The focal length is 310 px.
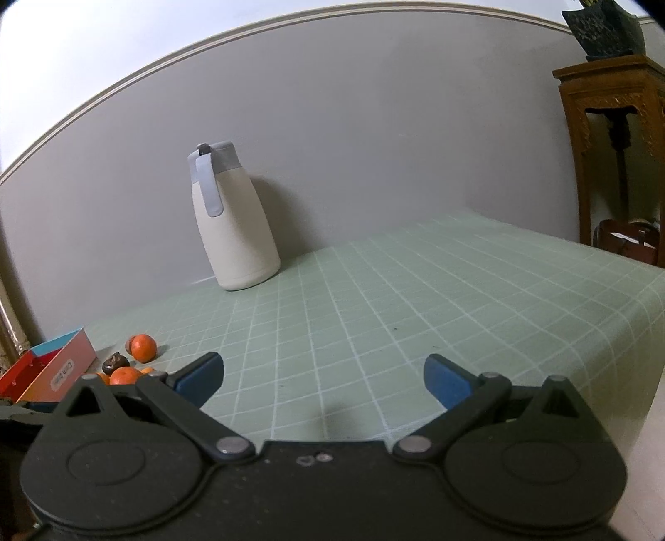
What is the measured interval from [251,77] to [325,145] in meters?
0.226

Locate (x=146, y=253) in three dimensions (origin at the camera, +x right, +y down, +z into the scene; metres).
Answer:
(-0.410, -0.069, 0.632)

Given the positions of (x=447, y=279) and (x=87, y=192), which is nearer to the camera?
(x=447, y=279)

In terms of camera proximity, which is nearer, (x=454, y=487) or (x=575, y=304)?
(x=454, y=487)

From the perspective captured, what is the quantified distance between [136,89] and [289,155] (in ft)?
1.374

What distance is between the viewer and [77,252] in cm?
61.1

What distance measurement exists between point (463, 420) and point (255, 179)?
62.6 cm

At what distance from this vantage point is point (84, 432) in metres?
0.048

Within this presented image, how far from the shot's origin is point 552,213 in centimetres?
68.3

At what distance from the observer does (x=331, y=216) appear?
0.646m

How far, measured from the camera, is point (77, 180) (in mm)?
559

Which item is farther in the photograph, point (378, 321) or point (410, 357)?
point (378, 321)

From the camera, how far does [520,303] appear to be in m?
0.248

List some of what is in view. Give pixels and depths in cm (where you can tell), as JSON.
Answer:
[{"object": "wooden stand", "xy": [615, 137]}, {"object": "fruits", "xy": [142, 346], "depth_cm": 35.5}]

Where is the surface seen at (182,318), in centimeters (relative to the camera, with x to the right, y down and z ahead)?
(-24.4, 6.1, 49.1)

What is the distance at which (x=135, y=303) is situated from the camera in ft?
2.177

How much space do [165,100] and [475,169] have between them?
2.396 feet

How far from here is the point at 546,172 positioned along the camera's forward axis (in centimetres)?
64.9
